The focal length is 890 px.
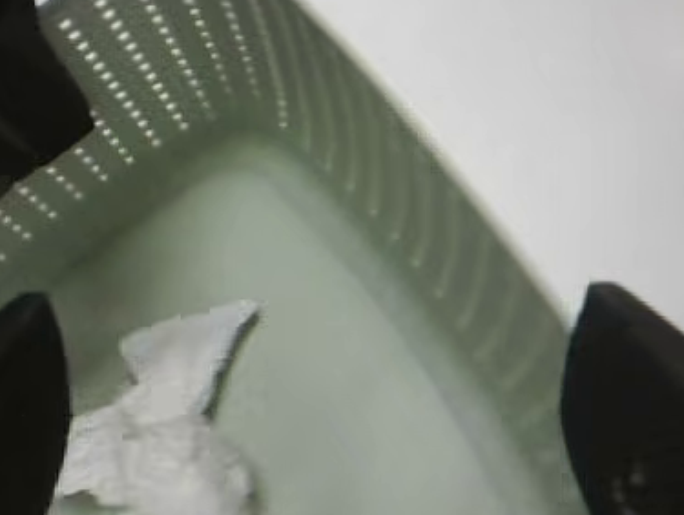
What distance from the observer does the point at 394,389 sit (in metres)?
0.320

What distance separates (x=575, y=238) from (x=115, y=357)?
0.175 metres

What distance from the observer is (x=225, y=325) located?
1.080 ft

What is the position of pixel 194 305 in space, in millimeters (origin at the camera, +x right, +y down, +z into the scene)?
(-55, 18, 336)

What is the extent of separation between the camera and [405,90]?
36.0 cm

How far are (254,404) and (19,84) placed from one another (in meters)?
0.144

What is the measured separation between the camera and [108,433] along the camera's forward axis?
311mm

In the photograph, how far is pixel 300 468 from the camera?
31.5 cm

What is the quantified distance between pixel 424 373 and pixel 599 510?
20.4cm

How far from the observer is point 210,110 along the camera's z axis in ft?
1.089

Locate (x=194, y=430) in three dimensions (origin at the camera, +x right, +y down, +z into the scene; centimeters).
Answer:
(-5.1, 5.9, 31.3)

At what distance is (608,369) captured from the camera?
0.355 feet

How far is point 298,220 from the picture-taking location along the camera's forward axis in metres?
0.344

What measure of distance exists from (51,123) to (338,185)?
121 millimetres

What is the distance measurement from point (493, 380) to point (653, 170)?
105mm

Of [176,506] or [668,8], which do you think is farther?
[668,8]

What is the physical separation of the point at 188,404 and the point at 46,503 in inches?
7.97

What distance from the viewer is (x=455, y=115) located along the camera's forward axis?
0.354 meters

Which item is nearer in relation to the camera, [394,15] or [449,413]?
[449,413]

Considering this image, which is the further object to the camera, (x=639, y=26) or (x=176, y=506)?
(x=639, y=26)

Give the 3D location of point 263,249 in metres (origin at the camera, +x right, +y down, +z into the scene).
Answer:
(-0.030, -0.003, 0.342)
